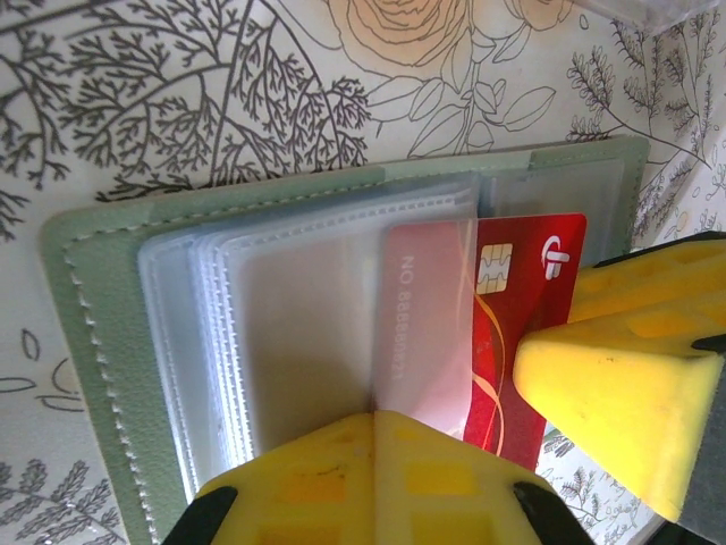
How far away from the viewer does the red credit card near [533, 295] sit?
Roughly 10.5 cm from the viewpoint.
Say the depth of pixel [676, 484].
Pixel [676, 484] sits about 8.2 cm away.
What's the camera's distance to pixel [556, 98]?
Pixel [556, 98] sits about 11.5 cm away.
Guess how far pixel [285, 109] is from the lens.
That's 7.5 cm.
